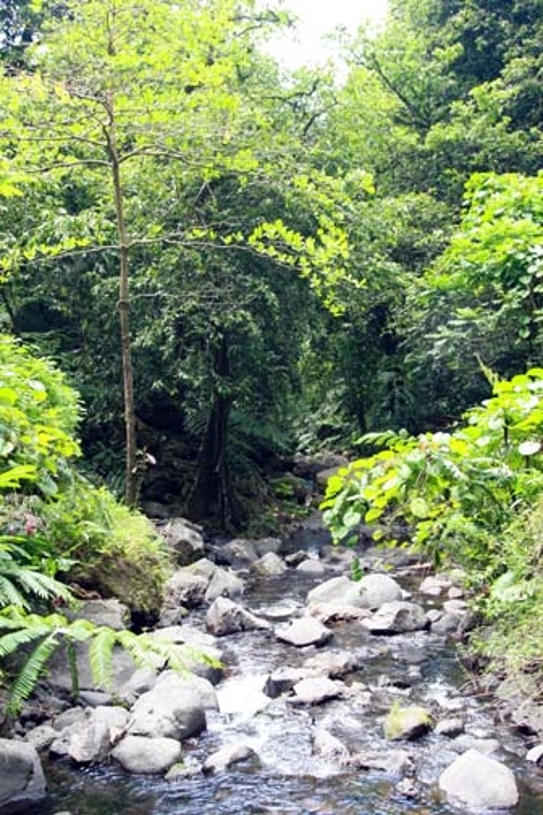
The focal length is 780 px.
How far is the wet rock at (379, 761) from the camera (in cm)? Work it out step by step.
Edge pixels: (351, 759), (414, 763)
Physical span ≈ 37.9 cm
Span in pixels = √((414 − 351)² + (763 − 759)²) = 63 px
Depth = focal length × physical span / span in pixels = 780 × 37.9 / 63 = 469.2 cm
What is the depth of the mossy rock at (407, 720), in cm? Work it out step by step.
Edge pixels: (383, 722), (433, 722)
Physical span ≈ 32.5 cm
Span in pixels = 433 − 383 = 50 px
Depth = focal length × physical span / span in pixels = 780 × 32.5 / 50 = 507.0 cm
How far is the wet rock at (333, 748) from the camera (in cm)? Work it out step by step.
Edge pixels: (311, 737), (350, 758)
Physical span ≈ 27.2 cm
Span in pixels = √((350 − 311)² + (758 − 737)²) = 44 px
Depth = focal length × physical span / span in pixels = 780 × 27.2 / 44 = 482.2 cm
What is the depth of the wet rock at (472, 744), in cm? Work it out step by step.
Edge pixels: (449, 743), (500, 745)
Physical span ≈ 31.5 cm
Span in pixels = √((500 − 449)² + (745 − 743)²) = 51 px
Depth = focal length × physical span / span in pixels = 780 × 31.5 / 51 = 481.8 cm
